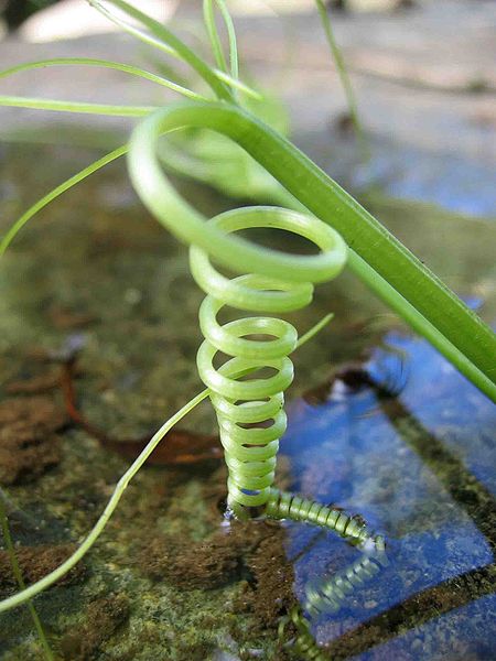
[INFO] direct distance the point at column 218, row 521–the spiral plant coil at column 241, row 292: 5.1 cm
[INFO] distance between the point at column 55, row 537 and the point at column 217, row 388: 4.2 cm
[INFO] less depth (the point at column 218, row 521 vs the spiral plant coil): The spiral plant coil
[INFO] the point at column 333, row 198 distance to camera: 16.4 cm
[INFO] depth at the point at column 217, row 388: 16.0 cm
